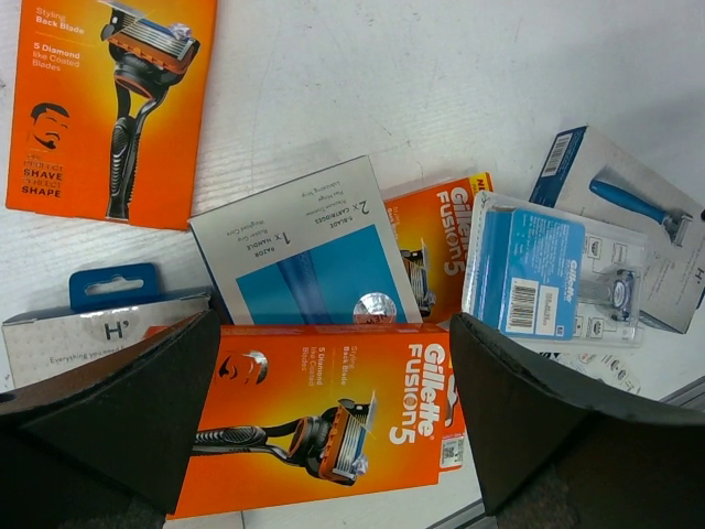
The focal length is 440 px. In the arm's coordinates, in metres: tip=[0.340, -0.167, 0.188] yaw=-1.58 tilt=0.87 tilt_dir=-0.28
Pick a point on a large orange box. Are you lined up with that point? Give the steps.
Large orange box: pixel (326, 412)
Where the gripper would land, going straight down: (287, 288)
Error right in the picture ~ 0.019 m
Error up in the picture ~ -0.070 m
Picture right, in the arm's axes = (cos(yaw), sin(yaw)) = (cos(-1.58), sin(-1.58)) = (-0.009, -1.000)
Picture up, in the arm's axes = (-sin(yaw), cos(yaw)) = (1.000, -0.009)
Move = error right * picture right + error up * picture up = 0.019 * (-0.009, -1.000) + (-0.070) * (1.000, -0.009) = (-0.070, -0.018) m
Goal = tip + move = (0.340, -0.167) + (-0.070, -0.018) = (0.270, -0.185) m
Length of the move = sqrt((-0.070)**2 + (-0.018)**2) = 0.072 m
Lined up (within 0.02 m)? 0.072 >= 0.02, so no
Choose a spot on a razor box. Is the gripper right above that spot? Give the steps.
Razor box: pixel (590, 179)
Where the gripper would land, going straight down: (287, 288)
Error right in the picture ~ 0.247 m
Error up in the picture ~ 0.079 m
Picture right, in the arm's axes = (cos(yaw), sin(yaw)) = (cos(-1.58), sin(-1.58)) = (-0.009, -1.000)
Picture up, in the arm's axes = (-sin(yaw), cos(yaw)) = (1.000, -0.009)
Move = error right * picture right + error up * picture up = 0.247 * (-0.009, -1.000) + 0.079 * (1.000, -0.009) = (0.077, -0.248) m
Goal = tip + move = (0.340, -0.167) + (0.077, -0.248) = (0.417, -0.415) m
Length of the move = sqrt(0.077**2 + (-0.248)**2) = 0.260 m
Lined up (within 0.02 m)? 0.260 >= 0.02, so no
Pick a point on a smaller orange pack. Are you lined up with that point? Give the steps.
Smaller orange pack: pixel (432, 217)
Where the gripper would land, going straight down: (287, 288)
Error right in the picture ~ 0.112 m
Error up in the picture ~ 0.046 m
Picture right, in the arm's axes = (cos(yaw), sin(yaw)) = (cos(-1.58), sin(-1.58)) = (-0.009, -1.000)
Picture up, in the arm's axes = (-sin(yaw), cos(yaw)) = (1.000, -0.009)
Move = error right * picture right + error up * picture up = 0.112 * (-0.009, -1.000) + 0.046 * (1.000, -0.009) = (0.045, -0.112) m
Goal = tip + move = (0.340, -0.167) + (0.045, -0.112) = (0.385, -0.279) m
Length of the move = sqrt(0.045**2 + (-0.112)**2) = 0.121 m
Lined up (within 0.02 m)? 0.121 >= 0.02, so no
